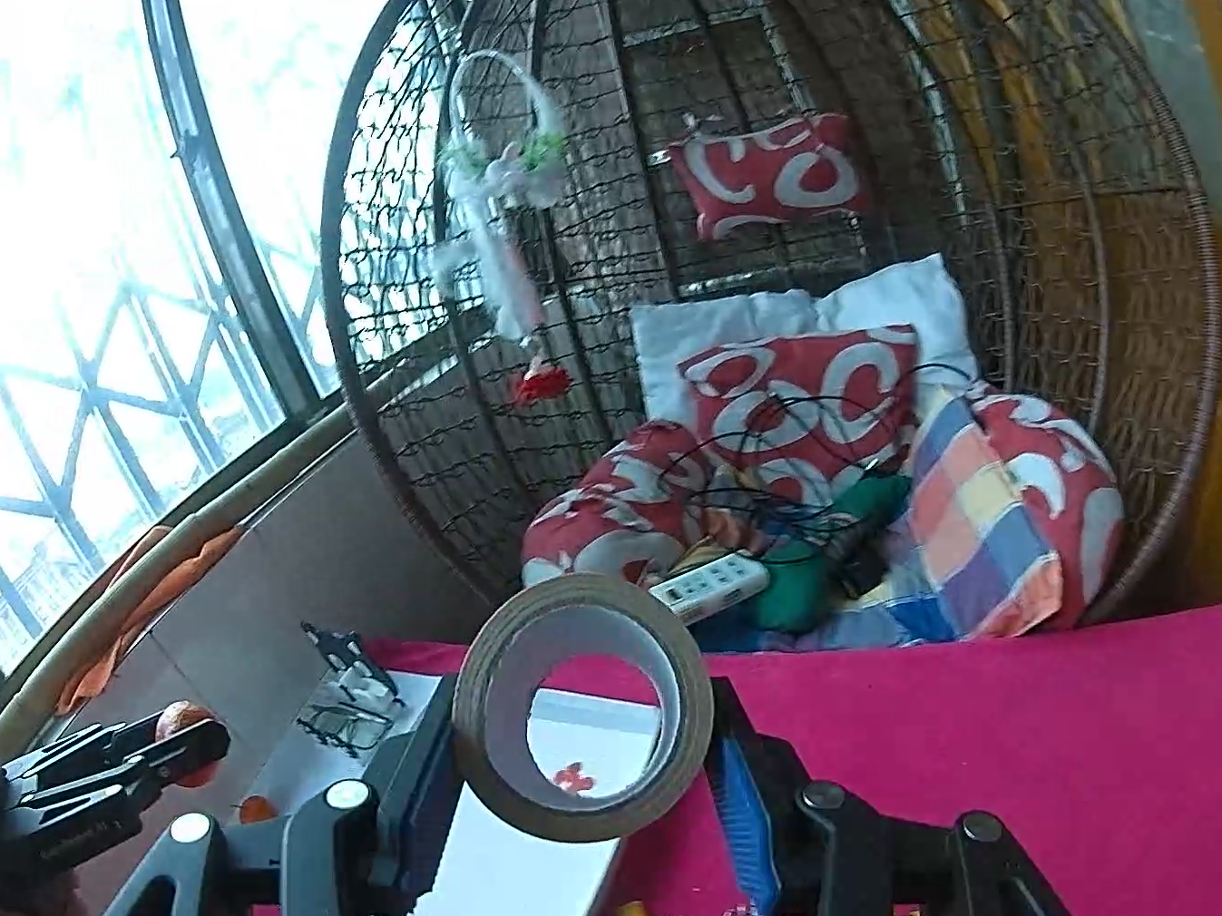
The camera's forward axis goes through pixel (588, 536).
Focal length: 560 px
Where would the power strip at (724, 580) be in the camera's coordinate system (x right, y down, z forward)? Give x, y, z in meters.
(0.140, 0.043, 0.558)

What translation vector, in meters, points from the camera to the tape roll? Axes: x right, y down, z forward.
(-0.005, 0.016, 0.113)

